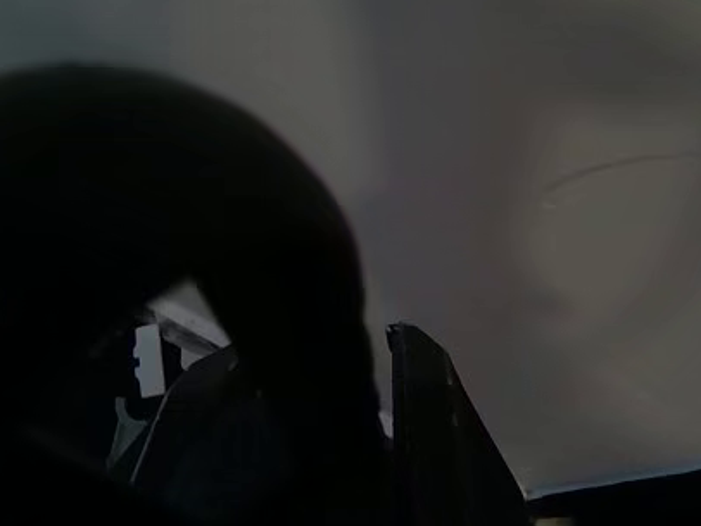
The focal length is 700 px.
**Question:** Which is the closer of the two, pixel [399, 345] or pixel [220, 482]?
**Answer:** pixel [220, 482]

**Question:** From the camera's point of view, which is nearer: pixel [534, 183] or pixel [194, 438]?
**Answer:** pixel [194, 438]

**Question:** Depth to pixel [551, 181], please. In mm, please.
**Answer:** around 189 mm

**Question:** Judging from the image, how far is pixel [399, 345] from pixel [194, 438]? In mm, please.
**Answer:** around 32 mm

**Question:** Guess how far pixel [285, 195] is from the lens. In mm, please.
**Answer:** around 60 mm

**Question:** need distance pixel [534, 183] to pixel [551, 181]
In mm, please.
**Answer:** around 5 mm

**Question:** Can you measure pixel [220, 482] to pixel [463, 419]? In mm, please.
**Answer:** around 27 mm

